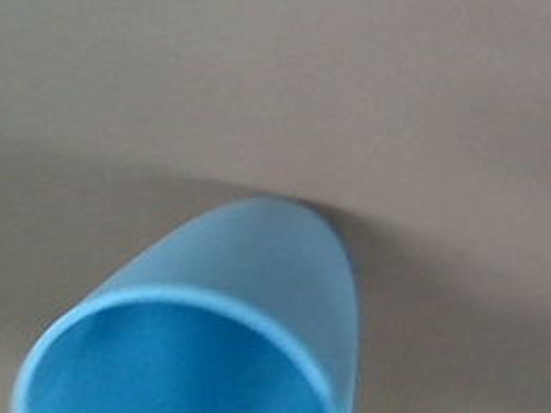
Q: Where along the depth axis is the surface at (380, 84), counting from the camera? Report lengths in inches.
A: 10.4in
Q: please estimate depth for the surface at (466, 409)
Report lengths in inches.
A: 11.7in
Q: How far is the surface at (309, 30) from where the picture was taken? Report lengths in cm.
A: 26.5cm
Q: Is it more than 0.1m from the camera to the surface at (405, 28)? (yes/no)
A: yes
